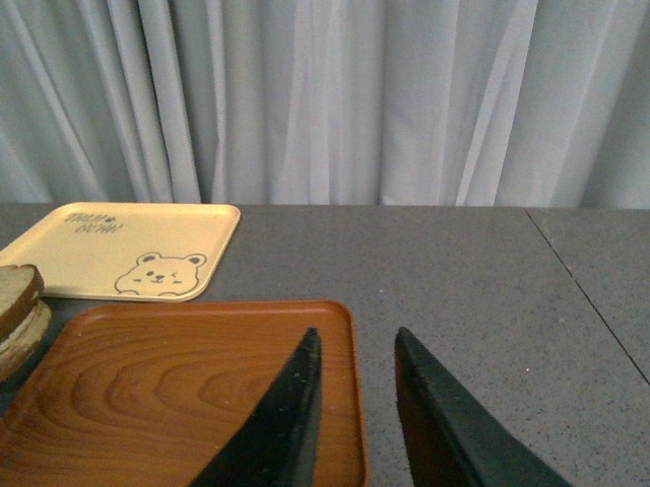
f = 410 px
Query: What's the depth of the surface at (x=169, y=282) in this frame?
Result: 0.505m
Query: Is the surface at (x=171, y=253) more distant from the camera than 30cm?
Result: yep
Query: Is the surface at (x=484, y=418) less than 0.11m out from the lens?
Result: yep
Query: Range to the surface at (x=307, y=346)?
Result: 0.090m
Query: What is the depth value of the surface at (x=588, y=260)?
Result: 0.539m
